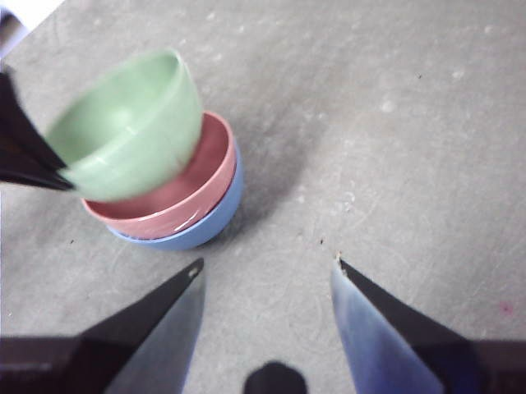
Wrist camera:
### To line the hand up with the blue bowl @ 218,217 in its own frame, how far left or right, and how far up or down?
left: 45 mm; down: 64 mm

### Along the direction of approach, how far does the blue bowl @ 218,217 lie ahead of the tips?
about 185 mm

